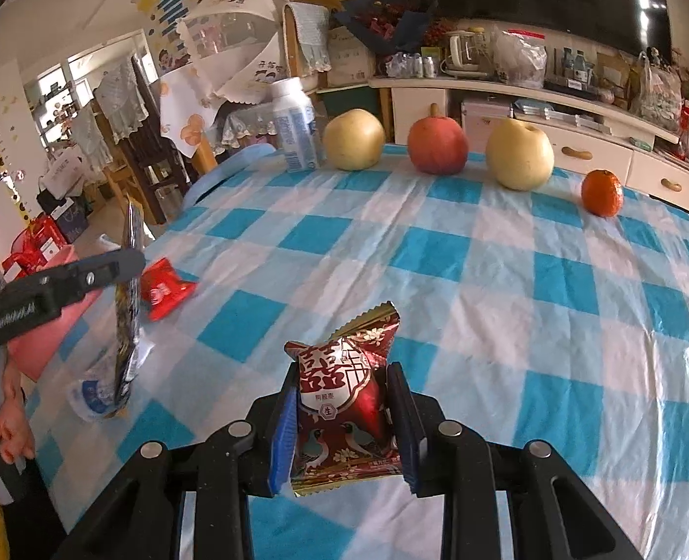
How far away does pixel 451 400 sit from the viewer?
14.6 cm

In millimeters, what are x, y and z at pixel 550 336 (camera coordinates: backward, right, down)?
(-158, 131, 34)

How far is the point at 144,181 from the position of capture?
4.517 feet

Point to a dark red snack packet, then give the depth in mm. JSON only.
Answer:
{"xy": [345, 403], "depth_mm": 97}

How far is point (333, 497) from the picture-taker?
0.391 feet

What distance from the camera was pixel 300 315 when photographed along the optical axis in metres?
0.211

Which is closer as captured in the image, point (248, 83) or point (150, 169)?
point (248, 83)

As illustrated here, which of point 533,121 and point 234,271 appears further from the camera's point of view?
point 533,121

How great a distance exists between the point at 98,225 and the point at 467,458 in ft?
10.355

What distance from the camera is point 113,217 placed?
209.4 centimetres

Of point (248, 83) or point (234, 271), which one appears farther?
point (248, 83)

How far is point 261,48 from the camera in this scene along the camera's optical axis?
1.155 meters

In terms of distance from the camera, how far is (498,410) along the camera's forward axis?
135mm

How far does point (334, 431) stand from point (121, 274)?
0.481ft

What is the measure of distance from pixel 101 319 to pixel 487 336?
373 millimetres

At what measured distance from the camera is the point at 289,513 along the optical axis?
11.5cm

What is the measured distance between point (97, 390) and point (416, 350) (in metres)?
0.236

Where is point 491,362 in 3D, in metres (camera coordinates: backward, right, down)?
(-0.156, 0.085, 0.047)
